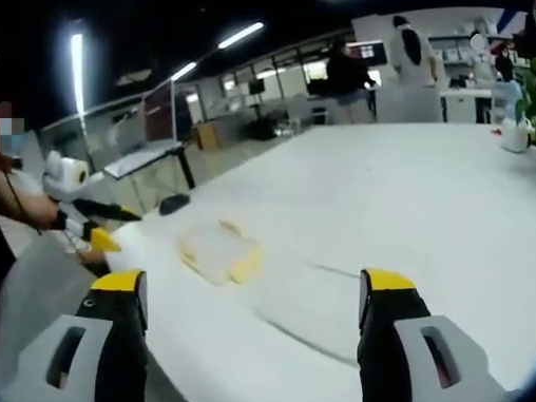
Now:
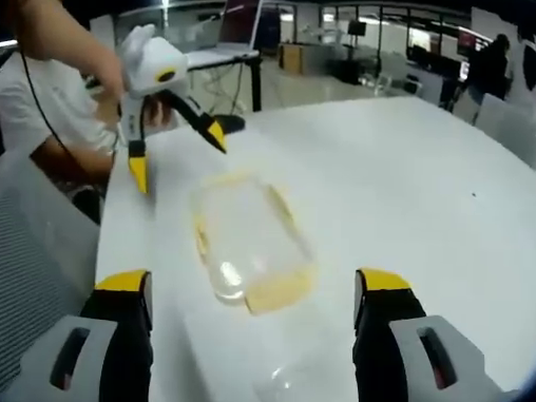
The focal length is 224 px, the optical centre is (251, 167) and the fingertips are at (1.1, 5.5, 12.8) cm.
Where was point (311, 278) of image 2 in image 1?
[263, 255]
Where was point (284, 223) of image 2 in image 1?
[238, 237]
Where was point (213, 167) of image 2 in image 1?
[180, 227]
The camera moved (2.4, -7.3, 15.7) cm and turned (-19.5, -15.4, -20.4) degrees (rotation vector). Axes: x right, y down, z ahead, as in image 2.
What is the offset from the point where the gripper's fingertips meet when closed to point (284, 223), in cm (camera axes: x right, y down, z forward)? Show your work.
In image 1: (238, 237)
Lens distortion: small
Without the rotation = (238, 237) rotated by (19.5, 15.4, 20.4) degrees = (288, 162)
Disparity in y = 162 − 223 = -61 px
Pixels from centre = 162 − 167 = -5 px
Depth = (focal length × move down − pixels from centre × move ahead) / disparity = (224 × (-7.3) − (-5) × 15.7) / (-61) = (-1635.2 − (-78.5)) / (-61) = -1556.7 / (-61) = 25.5 cm
Right of the camera ≈ 3.9 cm
Down from the camera ≈ 6.6 cm
Offset = (right, down, depth) − fingertips = (3.9, 6.6, 25.5) − (1.1, 5.5, 12.8) = (2.8, 1.1, 12.7) cm
Would closing now pinch that exact spot? no
